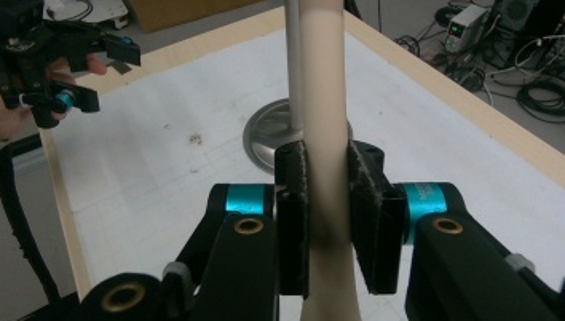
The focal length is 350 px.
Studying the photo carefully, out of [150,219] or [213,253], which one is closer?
[213,253]

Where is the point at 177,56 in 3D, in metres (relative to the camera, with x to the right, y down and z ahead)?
(-0.190, -0.189, 0.634)

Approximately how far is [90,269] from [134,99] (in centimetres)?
27.1

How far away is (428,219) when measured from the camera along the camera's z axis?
6.8 centimetres

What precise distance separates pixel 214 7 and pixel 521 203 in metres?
1.939

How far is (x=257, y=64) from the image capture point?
0.584m

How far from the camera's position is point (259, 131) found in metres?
0.479

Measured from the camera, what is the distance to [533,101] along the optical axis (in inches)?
55.81

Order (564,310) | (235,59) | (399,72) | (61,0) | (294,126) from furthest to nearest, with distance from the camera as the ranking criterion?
(61,0)
(235,59)
(399,72)
(294,126)
(564,310)

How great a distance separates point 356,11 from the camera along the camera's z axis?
150.9 centimetres

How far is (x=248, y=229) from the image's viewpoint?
0.224 feet

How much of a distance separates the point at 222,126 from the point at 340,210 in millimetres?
414

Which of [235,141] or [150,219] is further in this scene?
[235,141]

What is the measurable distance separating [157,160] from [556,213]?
1.591 ft

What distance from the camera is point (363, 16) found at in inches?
76.97

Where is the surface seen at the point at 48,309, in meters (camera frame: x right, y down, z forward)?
(-0.340, 0.216, 0.511)

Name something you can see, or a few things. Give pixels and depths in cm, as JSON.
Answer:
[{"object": "handle", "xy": [327, 87], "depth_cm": 9.4}]

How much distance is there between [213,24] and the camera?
1.929 metres
